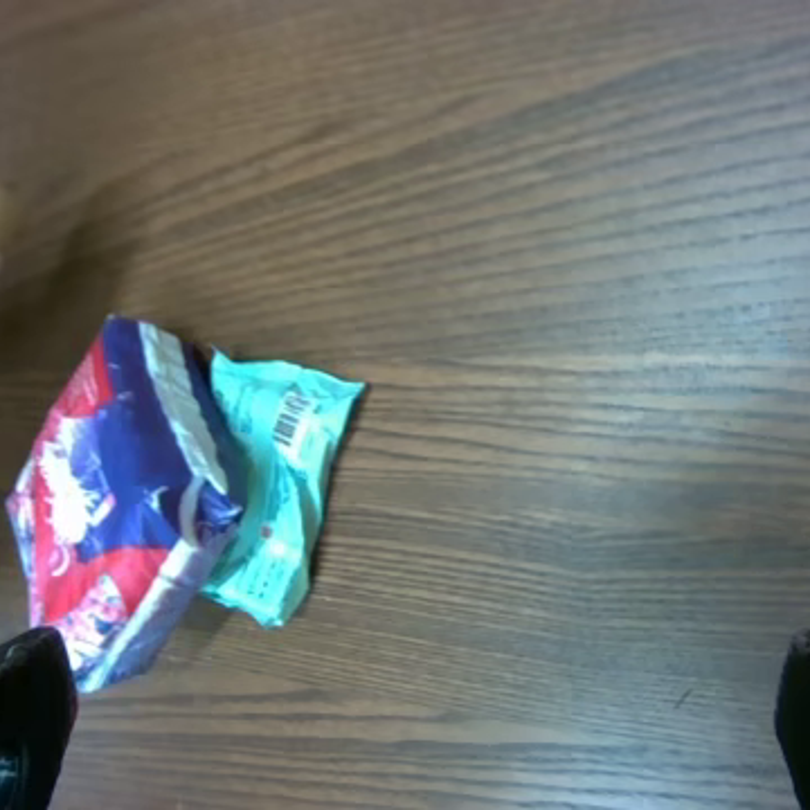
### For a person standing opposite the camera and facing it, which side of the packet near <124, 507> is the green pouch on from their point of view, right or left?
left

### If the green pouch tows the packet near <124, 507> behind it, which way is the pair heading in the image, left or right?
right

